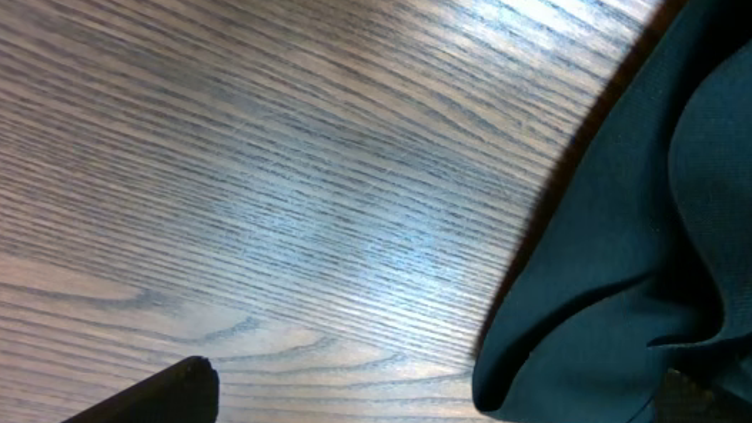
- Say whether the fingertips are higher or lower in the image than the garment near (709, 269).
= Lower
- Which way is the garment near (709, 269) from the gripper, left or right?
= right
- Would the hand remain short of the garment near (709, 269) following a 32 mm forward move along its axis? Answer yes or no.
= Yes
